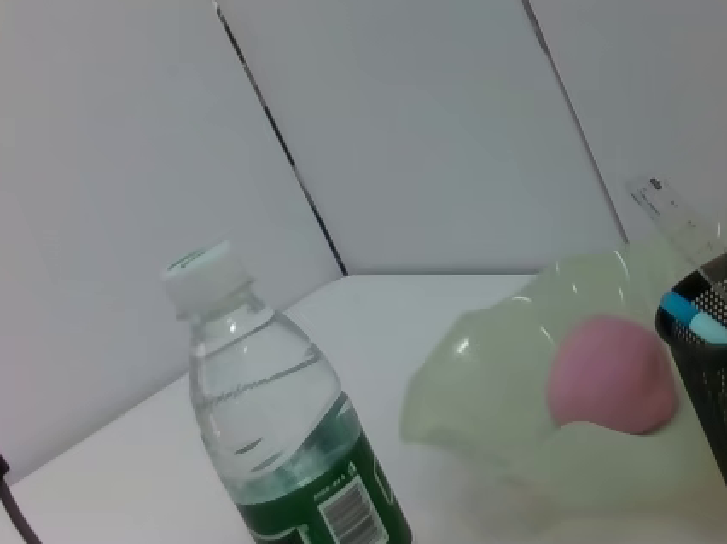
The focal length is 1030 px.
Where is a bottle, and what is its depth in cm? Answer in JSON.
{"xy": [289, 437], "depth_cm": 40.7}
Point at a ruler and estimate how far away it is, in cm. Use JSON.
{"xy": [692, 231], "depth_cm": 38.0}
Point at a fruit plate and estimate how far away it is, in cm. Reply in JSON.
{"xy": [470, 391], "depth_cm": 54.4}
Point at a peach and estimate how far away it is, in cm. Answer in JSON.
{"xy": [611, 376], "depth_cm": 48.9}
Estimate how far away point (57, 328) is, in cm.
88.1
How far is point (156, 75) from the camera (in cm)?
94.0
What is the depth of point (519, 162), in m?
0.76
